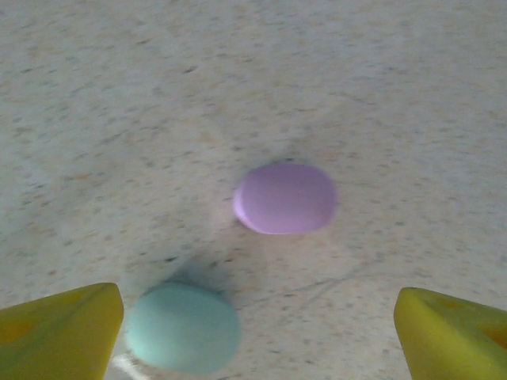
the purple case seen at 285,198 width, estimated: 4.0 cm.
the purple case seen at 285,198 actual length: 6.1 cm.
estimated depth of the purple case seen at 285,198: 17.5 cm.
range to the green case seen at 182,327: 15.5 cm.
